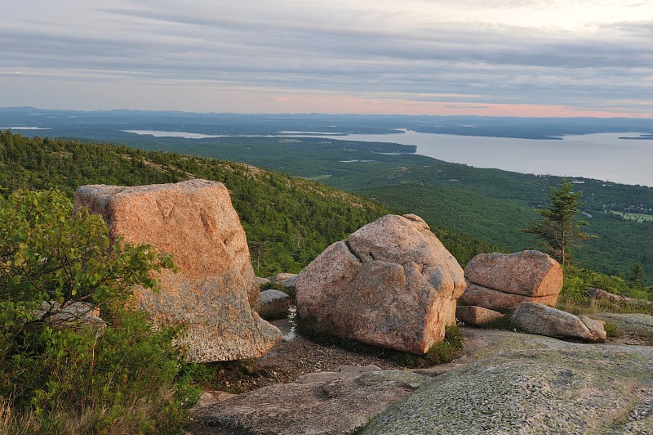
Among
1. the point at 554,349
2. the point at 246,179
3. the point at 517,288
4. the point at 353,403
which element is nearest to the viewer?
the point at 353,403

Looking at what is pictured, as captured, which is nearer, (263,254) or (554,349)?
(554,349)

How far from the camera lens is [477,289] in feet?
72.5

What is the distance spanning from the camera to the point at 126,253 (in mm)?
7703

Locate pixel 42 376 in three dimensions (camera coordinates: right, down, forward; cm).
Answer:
(-446, 249, 720)

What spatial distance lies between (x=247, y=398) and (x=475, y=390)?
185 inches

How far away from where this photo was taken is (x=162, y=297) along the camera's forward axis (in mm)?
11664

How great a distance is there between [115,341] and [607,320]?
20.7 metres

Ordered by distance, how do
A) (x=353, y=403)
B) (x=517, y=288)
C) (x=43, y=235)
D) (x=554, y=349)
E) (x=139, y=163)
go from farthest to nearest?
(x=139, y=163) > (x=517, y=288) > (x=554, y=349) > (x=353, y=403) > (x=43, y=235)

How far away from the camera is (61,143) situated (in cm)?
5378

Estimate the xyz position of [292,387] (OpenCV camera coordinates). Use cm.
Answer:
(-75, 376, 1016)

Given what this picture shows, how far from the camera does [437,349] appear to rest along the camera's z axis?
591 inches

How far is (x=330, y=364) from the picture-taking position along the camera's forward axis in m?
13.9

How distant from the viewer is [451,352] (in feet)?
50.6

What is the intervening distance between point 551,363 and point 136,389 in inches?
303

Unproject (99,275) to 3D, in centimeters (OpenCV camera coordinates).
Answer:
(-353, 89, 712)

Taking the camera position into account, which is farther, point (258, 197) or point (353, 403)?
point (258, 197)

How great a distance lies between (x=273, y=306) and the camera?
1819cm

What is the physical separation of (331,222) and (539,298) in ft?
133

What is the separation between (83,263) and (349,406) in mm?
6556

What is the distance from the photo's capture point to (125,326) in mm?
8891

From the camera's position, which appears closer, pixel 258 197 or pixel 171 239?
pixel 171 239

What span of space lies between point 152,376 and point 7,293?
2680 millimetres
